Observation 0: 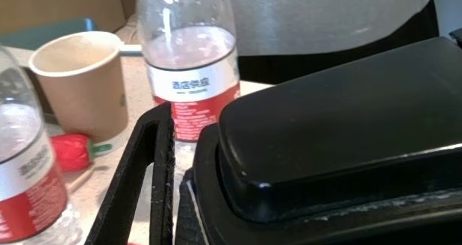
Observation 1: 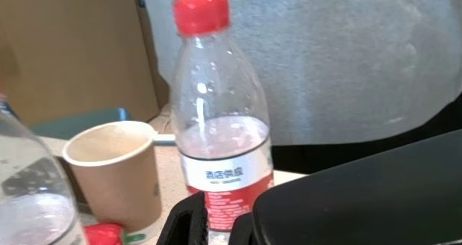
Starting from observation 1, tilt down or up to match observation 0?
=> Down
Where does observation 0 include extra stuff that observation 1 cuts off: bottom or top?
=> Bottom
